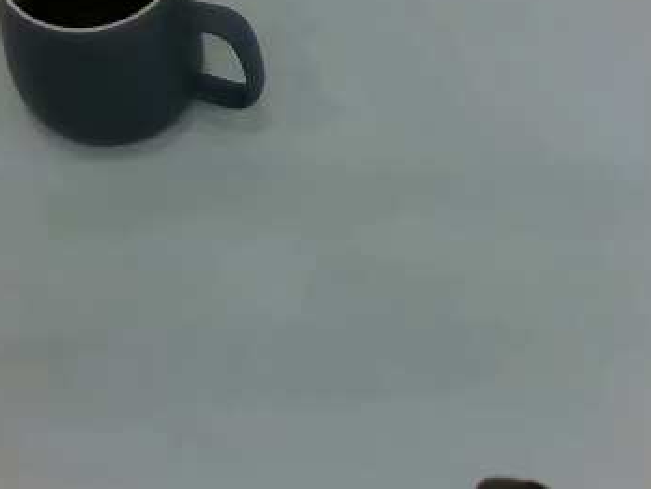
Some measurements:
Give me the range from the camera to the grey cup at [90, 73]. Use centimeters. 50.5 centimeters.
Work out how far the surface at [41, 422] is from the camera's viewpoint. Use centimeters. 48.4 centimeters.
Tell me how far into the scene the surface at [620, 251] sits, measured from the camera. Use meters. 0.539 meters.
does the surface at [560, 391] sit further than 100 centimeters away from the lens No.
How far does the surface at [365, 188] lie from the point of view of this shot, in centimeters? 54.8 centimeters.
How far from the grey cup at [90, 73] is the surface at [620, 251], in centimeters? 25.9 centimeters.
